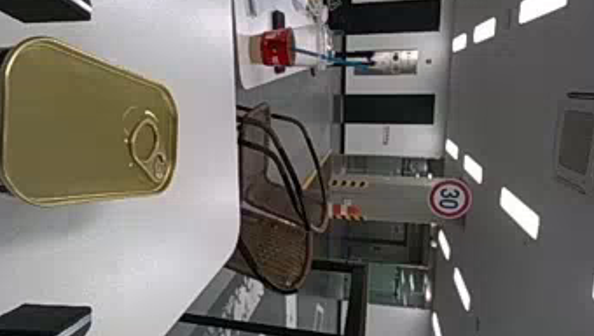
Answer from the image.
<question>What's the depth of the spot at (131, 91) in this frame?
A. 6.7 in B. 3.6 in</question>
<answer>A. 6.7 in</answer>
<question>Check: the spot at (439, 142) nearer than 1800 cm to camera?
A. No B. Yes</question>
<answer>B. Yes</answer>
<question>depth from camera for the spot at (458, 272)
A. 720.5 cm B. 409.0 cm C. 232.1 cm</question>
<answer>A. 720.5 cm</answer>
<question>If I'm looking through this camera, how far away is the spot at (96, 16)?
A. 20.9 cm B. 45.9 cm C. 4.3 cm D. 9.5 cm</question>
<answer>A. 20.9 cm</answer>
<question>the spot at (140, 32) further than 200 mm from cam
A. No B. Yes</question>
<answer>B. Yes</answer>
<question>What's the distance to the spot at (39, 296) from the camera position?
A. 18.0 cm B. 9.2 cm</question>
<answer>A. 18.0 cm</answer>
